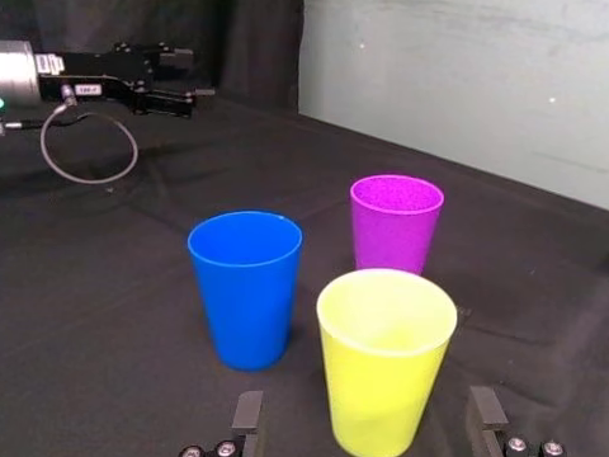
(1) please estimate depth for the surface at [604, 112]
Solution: Looks like 707 millimetres.
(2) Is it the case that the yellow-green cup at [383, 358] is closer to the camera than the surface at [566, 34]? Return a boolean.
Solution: true
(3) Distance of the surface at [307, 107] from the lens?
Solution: 1170 millimetres, roughly.
